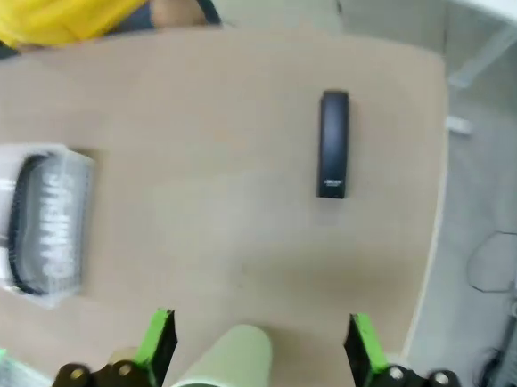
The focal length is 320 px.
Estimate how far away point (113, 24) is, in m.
0.46
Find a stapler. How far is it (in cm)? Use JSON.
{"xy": [332, 145], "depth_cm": 31.4}
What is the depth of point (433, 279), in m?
1.13
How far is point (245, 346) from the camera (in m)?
0.32
